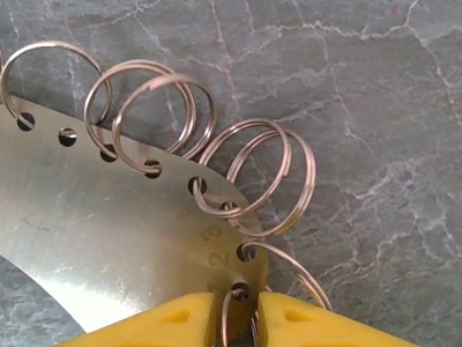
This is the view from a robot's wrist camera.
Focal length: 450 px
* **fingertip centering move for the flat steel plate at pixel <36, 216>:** 4.6 centimeters to the left, 1.3 centimeters up
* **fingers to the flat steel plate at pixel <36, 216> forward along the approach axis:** 1.5 centimeters
